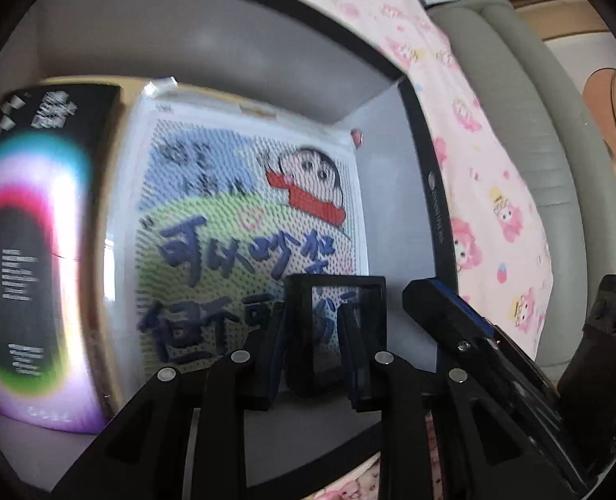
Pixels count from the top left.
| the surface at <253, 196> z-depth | 14.6 centimeters |
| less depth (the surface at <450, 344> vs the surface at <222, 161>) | The surface at <450, 344> |
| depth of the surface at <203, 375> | 7.0 centimeters |
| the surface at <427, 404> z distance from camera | 6.1 centimeters |
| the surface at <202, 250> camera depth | 12.6 centimeters |
